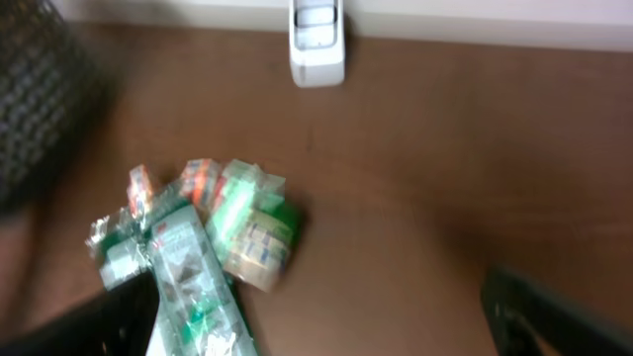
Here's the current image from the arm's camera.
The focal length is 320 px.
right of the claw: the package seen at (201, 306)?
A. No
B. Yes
A
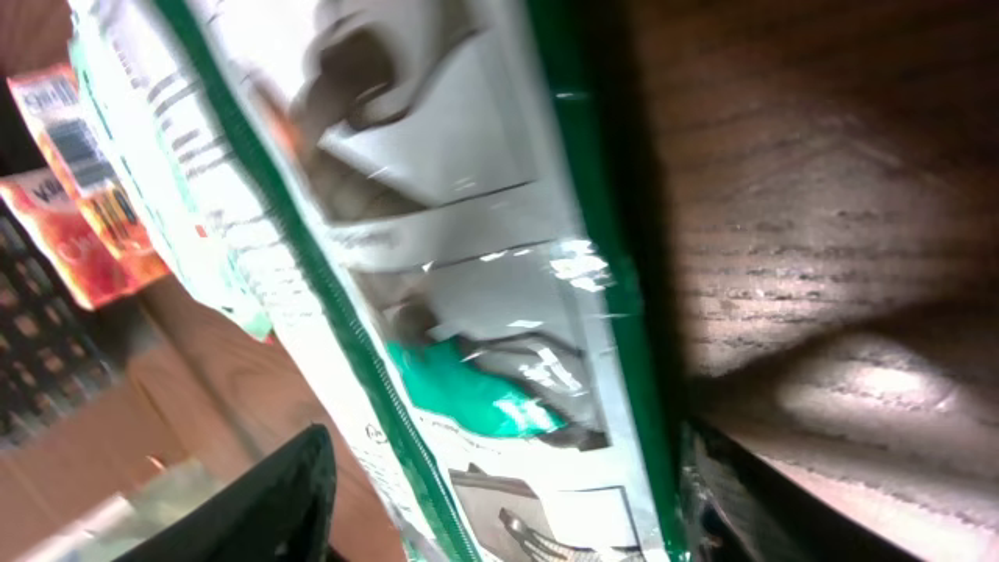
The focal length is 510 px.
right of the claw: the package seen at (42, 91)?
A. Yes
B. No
B
